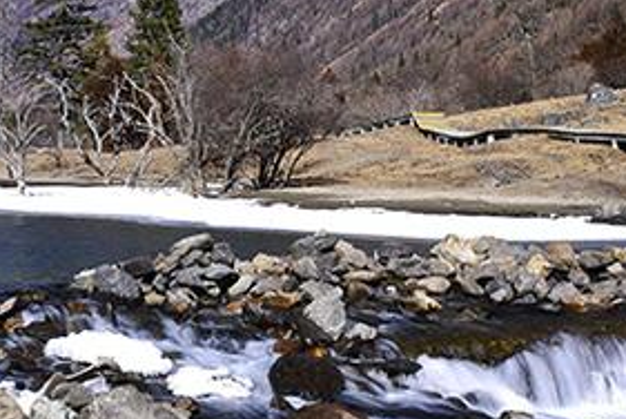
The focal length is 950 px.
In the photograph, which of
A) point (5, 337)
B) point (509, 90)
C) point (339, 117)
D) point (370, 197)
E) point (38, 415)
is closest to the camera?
point (38, 415)

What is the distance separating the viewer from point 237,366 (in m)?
13.2

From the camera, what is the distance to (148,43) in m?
66.3

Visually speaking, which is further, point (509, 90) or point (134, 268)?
point (509, 90)

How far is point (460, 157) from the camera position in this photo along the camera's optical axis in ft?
149

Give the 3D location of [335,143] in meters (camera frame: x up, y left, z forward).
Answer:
(4.09, -1.35, 58.39)

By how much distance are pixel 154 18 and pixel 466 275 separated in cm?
5294

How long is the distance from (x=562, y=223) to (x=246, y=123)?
656 inches

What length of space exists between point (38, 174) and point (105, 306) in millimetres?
43476

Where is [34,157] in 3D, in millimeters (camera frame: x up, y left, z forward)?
(3497, 18649, 62323)

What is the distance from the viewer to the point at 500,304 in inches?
669

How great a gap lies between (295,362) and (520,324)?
14.6ft

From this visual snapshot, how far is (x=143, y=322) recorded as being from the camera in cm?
1461

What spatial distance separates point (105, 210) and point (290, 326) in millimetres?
22618

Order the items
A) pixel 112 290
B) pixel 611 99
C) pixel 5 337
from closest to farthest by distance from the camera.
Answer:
1. pixel 5 337
2. pixel 112 290
3. pixel 611 99

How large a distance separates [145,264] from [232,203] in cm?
1996

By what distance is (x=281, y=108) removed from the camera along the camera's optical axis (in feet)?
141

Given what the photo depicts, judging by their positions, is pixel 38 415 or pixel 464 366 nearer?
pixel 38 415

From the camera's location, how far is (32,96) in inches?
2218

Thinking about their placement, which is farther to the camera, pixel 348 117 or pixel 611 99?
pixel 348 117

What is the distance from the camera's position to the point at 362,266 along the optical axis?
60.8ft

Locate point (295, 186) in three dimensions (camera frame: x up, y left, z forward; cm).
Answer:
(113, 87, 4497)

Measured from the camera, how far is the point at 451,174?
42.8 meters
